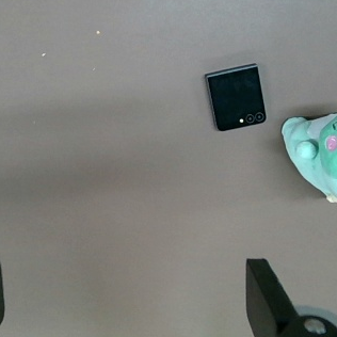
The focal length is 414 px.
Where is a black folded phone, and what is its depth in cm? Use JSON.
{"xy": [235, 98], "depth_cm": 57.2}
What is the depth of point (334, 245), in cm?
61.9
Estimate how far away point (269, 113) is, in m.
0.582
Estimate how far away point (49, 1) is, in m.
0.560
